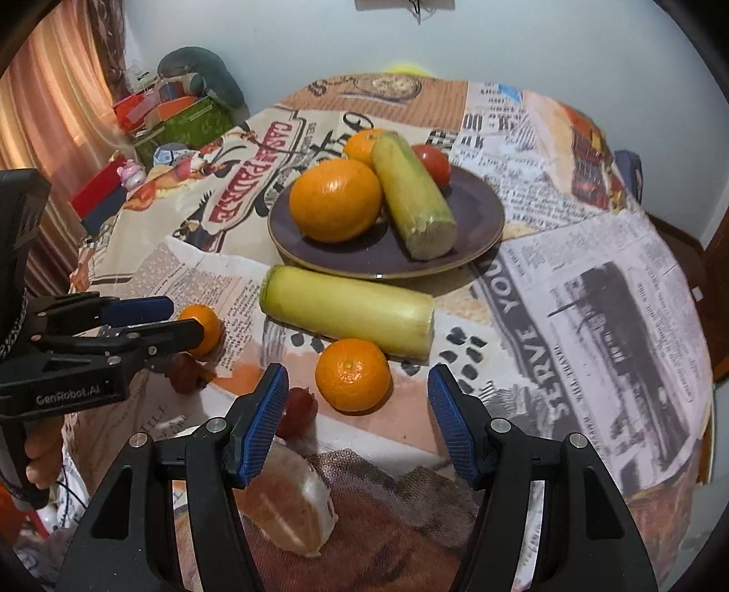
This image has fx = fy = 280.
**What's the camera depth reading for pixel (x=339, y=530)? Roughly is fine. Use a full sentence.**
As far as I can tell, pixel (x=339, y=530) is 4 inches from the camera.

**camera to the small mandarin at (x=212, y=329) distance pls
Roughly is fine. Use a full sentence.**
Seen from the camera, the small mandarin at (x=212, y=329) lies at a depth of 6 inches.

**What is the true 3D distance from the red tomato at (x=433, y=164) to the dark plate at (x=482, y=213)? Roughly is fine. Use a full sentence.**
The red tomato at (x=433, y=164) and the dark plate at (x=482, y=213) are 2 inches apart.

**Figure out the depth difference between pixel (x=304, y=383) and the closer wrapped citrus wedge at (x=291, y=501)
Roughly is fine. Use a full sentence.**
The camera's distance to pixel (x=304, y=383) is greater than its distance to the wrapped citrus wedge at (x=291, y=501) by 2 inches.

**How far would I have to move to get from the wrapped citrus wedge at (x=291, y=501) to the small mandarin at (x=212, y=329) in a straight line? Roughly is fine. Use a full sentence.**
Between the wrapped citrus wedge at (x=291, y=501) and the small mandarin at (x=212, y=329), the distance is 5 inches.

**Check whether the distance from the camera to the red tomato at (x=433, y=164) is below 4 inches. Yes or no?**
no

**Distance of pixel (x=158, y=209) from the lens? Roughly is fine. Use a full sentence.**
The camera depth at pixel (x=158, y=209) is 11 inches.

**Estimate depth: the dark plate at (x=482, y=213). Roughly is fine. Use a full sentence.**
The distance between the lens and the dark plate at (x=482, y=213) is 8 inches.

